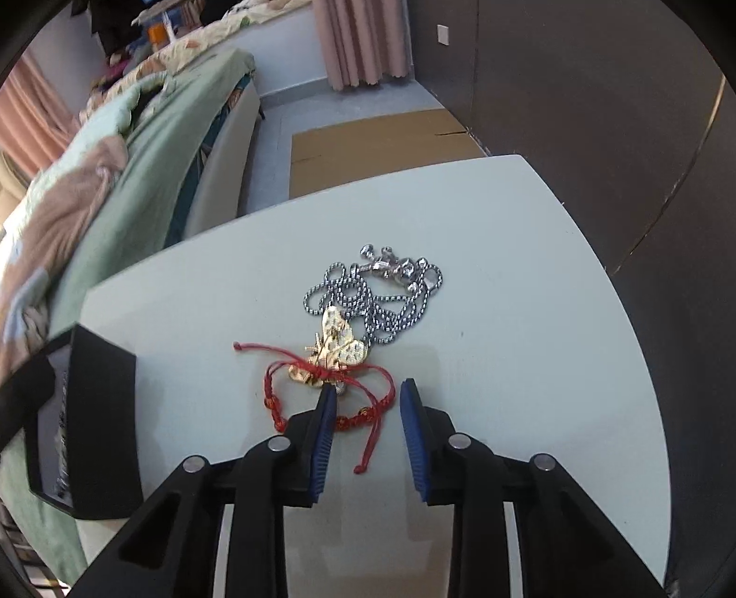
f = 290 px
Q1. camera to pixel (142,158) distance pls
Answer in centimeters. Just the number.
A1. 36.7

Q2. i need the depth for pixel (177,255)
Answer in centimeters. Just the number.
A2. 19.4

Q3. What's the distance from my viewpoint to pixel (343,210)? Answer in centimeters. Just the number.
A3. 18.5

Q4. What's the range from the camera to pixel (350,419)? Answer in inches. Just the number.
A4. 4.8

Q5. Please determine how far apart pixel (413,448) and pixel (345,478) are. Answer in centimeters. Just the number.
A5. 4.9

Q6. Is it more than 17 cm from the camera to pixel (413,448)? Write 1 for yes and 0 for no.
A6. 0

